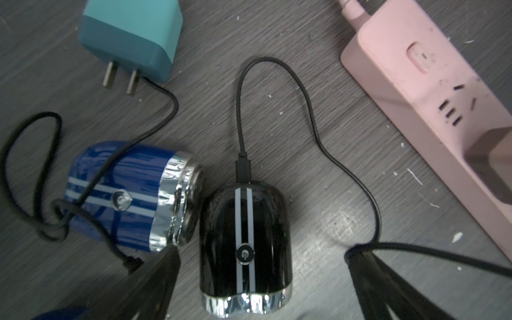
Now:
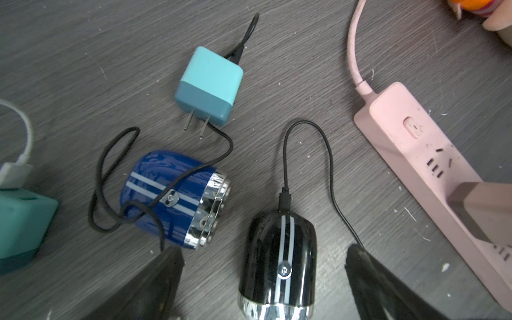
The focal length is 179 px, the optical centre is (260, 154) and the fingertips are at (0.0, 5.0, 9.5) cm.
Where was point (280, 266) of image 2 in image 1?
[239, 250]
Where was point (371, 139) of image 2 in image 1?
[362, 82]
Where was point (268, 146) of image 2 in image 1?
[228, 103]
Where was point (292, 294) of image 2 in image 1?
[260, 280]
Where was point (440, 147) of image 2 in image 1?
[459, 83]
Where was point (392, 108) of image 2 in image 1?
[390, 31]
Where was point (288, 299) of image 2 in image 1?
[255, 286]
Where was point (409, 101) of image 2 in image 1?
[416, 19]
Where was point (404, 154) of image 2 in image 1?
[406, 97]
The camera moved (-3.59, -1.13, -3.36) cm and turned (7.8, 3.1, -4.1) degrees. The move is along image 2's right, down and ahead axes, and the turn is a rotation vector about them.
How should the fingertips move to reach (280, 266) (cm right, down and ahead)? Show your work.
Match in image 1: (239, 250)
Lens distortion: small
Corrected for the turn = (239, 250) rotated by (-7.8, -3.1, 4.1) degrees = (218, 283)
Shift in x = 218 - 280 = -62 px
Pixels from centre = 218 - 260 = -42 px
Depth = (focal length * move right - pixels from centre * move ahead) / shift = (179 * (-3.59) - (-42) * (-3.36)) / (-62) = (-642.61 - 141.12) / (-62) = -783.73 / (-62) = 12.6 cm
Right of the camera ~ 1.4 cm
Down from the camera ~ 7.4 cm
From the fingertips = (right, down, depth) - fingertips = (1.4, 7.4, 12.6) - (0.0, 5.0, 9.5) = (1.4, 2.4, 3.1) cm
Is that point where the fingertips would close? no
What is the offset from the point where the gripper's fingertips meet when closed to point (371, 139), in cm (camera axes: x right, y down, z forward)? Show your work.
Match in image 1: (362, 82)
Lens distortion: small, but non-square pixels can throw off triangulation
Depth ~ 17.1 cm
Right of the camera ~ 10.5 cm
Down from the camera ~ -1.3 cm
From the fingertips = (right, down, depth) - fingertips = (10.5, -1.3, 17.1) - (0.0, 5.0, 9.5) = (10.5, -6.3, 7.6) cm
Is that point where the fingertips would close? no
